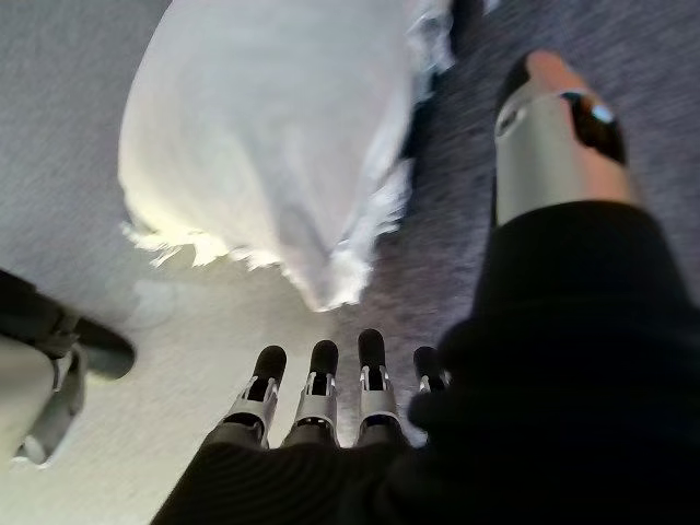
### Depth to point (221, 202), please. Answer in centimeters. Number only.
23.0

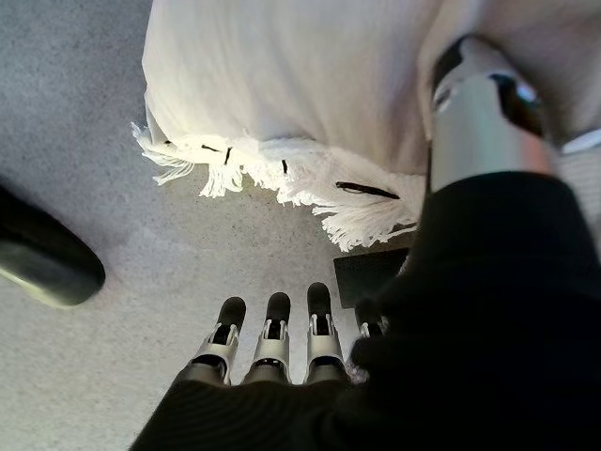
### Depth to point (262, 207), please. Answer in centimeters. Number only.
32.6

